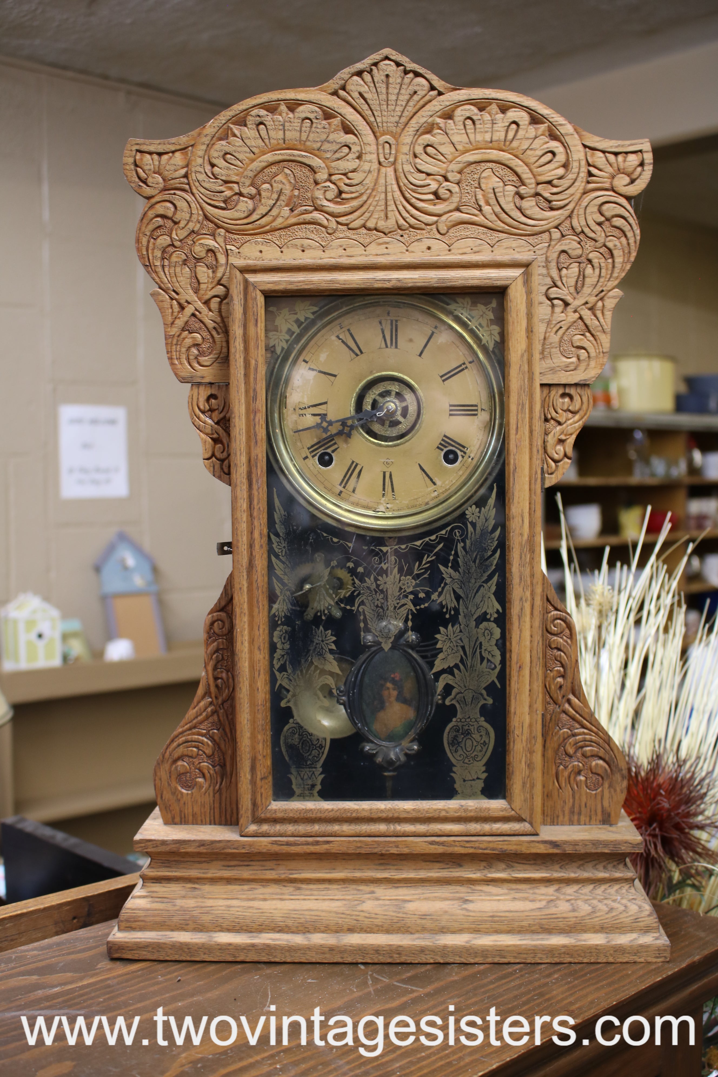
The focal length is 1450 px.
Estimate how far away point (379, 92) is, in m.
0.928
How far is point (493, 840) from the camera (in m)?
0.916
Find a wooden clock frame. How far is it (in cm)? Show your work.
Location: (553, 354)
Opposite edges: (385, 51), (392, 955)
Size in the image = √((392 - 385)² + (955 - 51)²) = 904 px
True size ≈ 57.9 cm
Distance from the camera = focal length · true size / size in the image = 1450 · 57.9 / 904 = 92.9 cm
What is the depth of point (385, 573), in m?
0.941
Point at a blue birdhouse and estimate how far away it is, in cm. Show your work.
Location: (131, 596)
Opposite edges: (116, 533), (148, 656)
Size in the image = √((148 - 116)² + (656 - 533)²) = 127 px
True size ≈ 19.4 cm
Distance from the camera = focal length · true size / size in the image = 1450 · 19.4 / 127 = 221.5 cm
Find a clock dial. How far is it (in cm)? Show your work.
Location: (385, 412)
Opposite edges: (342, 301), (426, 522)
Size in the image = √((426 - 342)² + (522 - 301)²) = 236 px
True size ≈ 15.3 cm
Distance from the camera = focal length · true size / size in the image = 1450 · 15.3 / 236 = 94.0 cm
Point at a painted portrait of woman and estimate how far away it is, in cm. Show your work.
Location: (391, 697)
Opposite edges: (391, 652), (391, 741)
Size in the image = 741 - 652 = 89 px
True size ≈ 5.8 cm
Distance from the camera = focal length · true size / size in the image = 1450 · 5.8 / 89 = 94.5 cm
